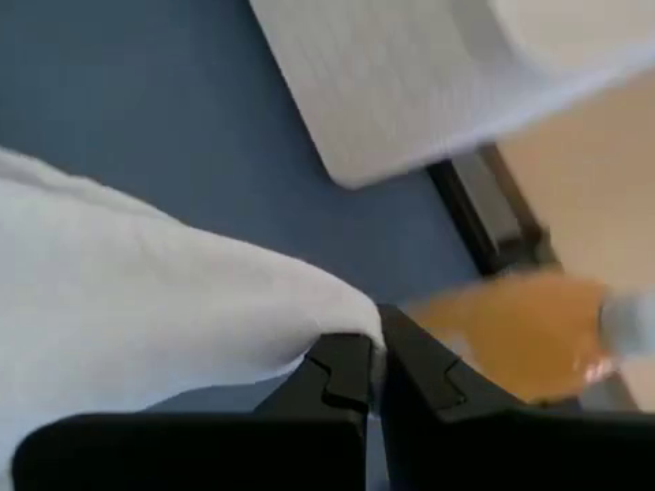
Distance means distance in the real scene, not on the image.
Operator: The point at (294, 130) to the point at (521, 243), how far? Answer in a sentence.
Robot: The segment joining the point at (294, 130) and the point at (521, 243) has a length of 28 cm.
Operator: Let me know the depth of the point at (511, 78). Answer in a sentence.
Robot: From where the picture was taken, the point at (511, 78) is about 23 cm away.
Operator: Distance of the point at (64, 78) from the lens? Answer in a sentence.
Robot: From the lens, the point at (64, 78) is about 34 cm away.
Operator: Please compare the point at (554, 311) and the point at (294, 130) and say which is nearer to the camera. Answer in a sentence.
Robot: When the point at (554, 311) and the point at (294, 130) are compared by distance to the camera, the closer is the point at (554, 311).
